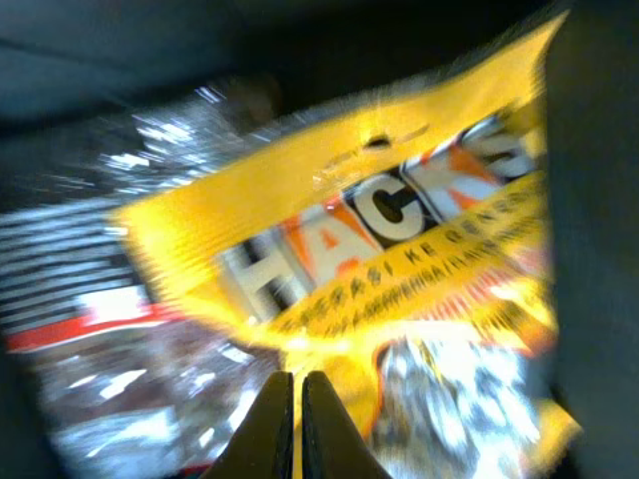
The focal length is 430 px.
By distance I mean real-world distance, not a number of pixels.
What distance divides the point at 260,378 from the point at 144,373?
0.143ft

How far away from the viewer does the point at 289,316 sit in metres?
0.143

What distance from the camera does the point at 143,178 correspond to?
0.144 m

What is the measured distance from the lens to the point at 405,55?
0.459 ft

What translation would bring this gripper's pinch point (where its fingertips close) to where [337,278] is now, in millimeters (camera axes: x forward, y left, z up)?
(49, -12, 21)

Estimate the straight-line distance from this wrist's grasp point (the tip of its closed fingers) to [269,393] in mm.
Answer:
16

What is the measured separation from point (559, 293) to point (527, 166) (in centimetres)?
4.7

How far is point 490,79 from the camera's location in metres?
0.137

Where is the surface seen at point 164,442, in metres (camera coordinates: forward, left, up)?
(0.160, 0.059, -0.077)

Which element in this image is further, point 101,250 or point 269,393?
point 101,250

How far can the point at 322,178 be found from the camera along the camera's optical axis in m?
0.140

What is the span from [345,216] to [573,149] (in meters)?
0.076

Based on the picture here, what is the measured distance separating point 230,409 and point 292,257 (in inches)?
2.61

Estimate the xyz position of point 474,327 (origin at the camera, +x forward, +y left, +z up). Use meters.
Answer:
(0.145, -0.051, -0.029)

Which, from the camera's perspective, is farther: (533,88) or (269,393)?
(533,88)

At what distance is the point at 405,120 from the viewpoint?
0.135 meters

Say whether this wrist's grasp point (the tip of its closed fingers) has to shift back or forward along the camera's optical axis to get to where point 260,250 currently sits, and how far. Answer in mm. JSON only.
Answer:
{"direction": "forward", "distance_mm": 50}

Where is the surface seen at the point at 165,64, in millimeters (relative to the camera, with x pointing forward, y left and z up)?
(135, 49, 56)

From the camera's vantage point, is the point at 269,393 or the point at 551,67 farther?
the point at 551,67

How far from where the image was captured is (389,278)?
0.144 m

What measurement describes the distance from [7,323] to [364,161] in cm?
13.9

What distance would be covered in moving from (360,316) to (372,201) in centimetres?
3.9

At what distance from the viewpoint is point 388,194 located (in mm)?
148

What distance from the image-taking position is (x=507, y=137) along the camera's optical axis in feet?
0.485

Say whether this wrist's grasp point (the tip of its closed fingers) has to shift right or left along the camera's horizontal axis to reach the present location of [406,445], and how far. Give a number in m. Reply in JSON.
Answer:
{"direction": "right", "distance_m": 0.035}
